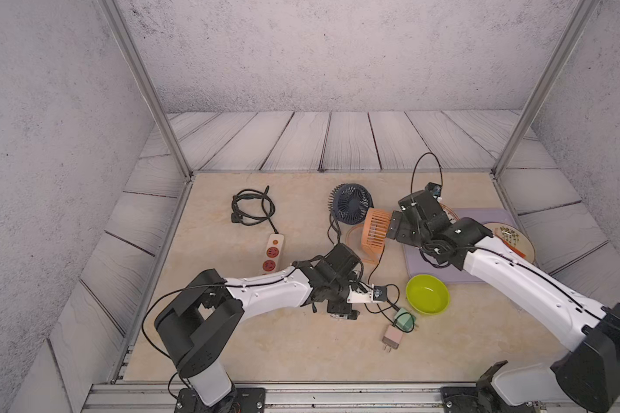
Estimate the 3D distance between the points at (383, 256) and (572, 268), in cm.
51.7
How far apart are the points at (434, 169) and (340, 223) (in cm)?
48.9
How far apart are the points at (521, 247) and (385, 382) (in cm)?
57.8
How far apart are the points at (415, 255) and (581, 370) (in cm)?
57.0
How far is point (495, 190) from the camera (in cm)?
118.0
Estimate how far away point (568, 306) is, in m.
0.442
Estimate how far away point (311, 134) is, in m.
1.146
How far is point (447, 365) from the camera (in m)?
0.806
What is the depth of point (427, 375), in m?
0.796
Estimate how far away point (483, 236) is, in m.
0.548
